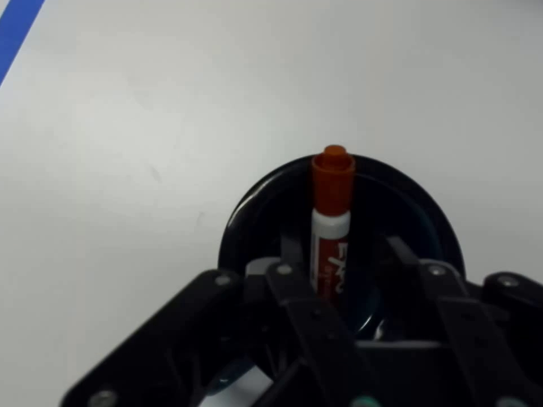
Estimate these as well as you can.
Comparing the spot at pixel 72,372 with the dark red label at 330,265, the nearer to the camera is the dark red label at 330,265.
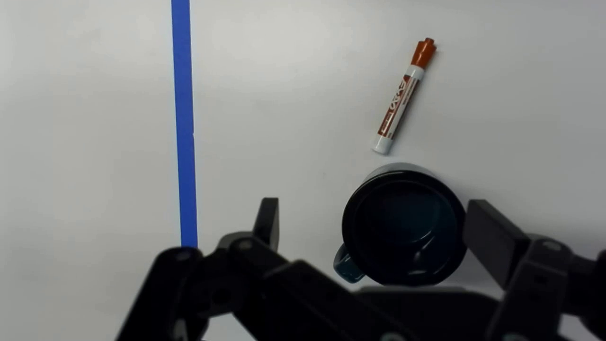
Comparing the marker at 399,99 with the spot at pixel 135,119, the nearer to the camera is the marker at 399,99.
